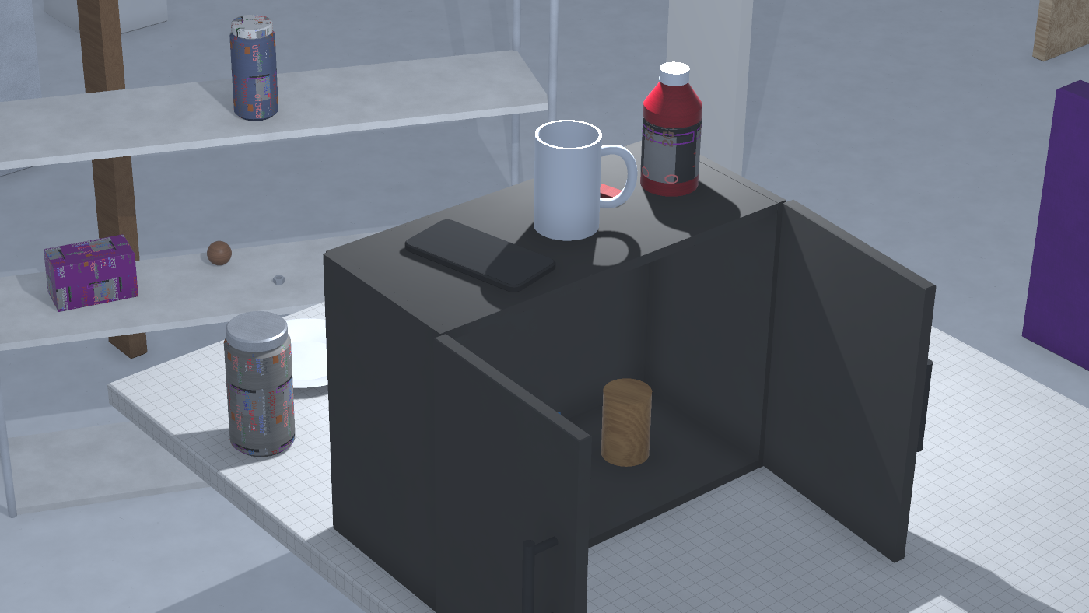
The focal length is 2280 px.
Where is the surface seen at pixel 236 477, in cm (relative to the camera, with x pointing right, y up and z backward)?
(-33.3, -18.4, -246.0)

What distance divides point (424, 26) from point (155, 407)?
9.355 ft

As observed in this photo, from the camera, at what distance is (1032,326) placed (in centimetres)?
410.5

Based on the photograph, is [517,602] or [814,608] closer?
[517,602]

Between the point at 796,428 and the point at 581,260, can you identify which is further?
the point at 796,428

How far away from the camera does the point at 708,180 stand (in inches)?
93.22

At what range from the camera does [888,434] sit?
228.9cm

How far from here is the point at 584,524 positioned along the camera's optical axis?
6.535 ft

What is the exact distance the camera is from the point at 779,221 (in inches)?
92.12

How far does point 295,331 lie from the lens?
8.883 feet

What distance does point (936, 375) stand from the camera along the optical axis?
8.742 feet

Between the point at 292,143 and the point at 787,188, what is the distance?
103.8cm

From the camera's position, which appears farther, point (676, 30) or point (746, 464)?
point (676, 30)

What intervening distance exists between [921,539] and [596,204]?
504 mm

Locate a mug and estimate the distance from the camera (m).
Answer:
(573, 179), 2.217 m

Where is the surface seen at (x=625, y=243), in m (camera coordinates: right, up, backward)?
(0.079, 0.063, -2.248)

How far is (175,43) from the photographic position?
5.21 meters

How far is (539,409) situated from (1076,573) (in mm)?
677

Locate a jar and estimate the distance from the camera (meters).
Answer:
(259, 383), 2.441 meters
